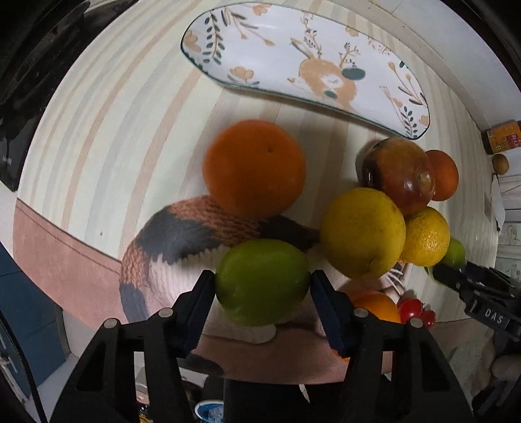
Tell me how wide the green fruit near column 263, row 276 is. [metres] 0.05m
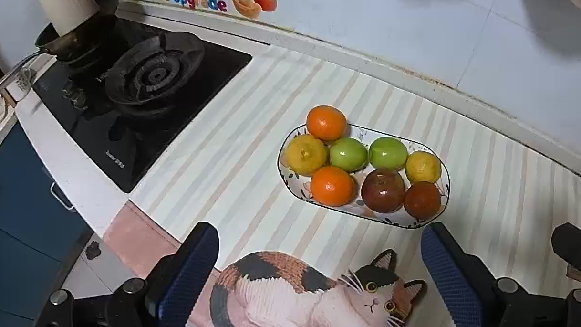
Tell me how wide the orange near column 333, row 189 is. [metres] 0.06m
